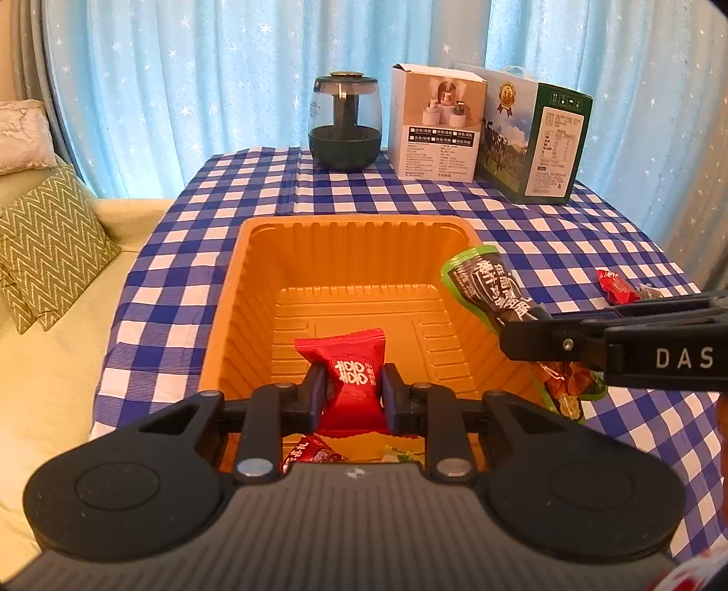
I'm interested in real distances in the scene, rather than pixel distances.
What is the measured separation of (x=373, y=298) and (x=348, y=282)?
1.16 inches

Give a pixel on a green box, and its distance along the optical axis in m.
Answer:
(542,146), 0.428 m

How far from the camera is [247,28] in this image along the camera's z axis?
0.624 metres

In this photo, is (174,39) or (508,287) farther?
(174,39)

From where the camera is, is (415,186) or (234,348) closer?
(234,348)

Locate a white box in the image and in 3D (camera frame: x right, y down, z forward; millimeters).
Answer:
(437, 123), at (129, -257, 478)

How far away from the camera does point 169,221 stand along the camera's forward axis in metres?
0.419

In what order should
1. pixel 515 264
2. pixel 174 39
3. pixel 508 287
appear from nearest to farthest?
1. pixel 508 287
2. pixel 515 264
3. pixel 174 39

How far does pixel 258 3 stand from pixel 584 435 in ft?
3.046

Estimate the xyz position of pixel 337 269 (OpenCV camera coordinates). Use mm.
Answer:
(-17, -17, 321)

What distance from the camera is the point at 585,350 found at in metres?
0.106

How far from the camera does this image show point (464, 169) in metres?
0.530

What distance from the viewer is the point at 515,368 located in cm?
20.8

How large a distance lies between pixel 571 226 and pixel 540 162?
4.34 inches

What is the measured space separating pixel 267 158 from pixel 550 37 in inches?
27.45

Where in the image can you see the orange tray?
(355, 225)

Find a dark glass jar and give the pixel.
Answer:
(345, 123)

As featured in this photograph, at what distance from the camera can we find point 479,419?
0.086 metres

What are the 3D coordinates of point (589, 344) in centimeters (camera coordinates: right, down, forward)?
(8.7, 2.1, 10.3)

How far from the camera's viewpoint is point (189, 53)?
2.148 feet

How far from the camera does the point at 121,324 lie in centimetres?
27.1

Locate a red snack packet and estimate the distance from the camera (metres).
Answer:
[351,373], 0.144 metres
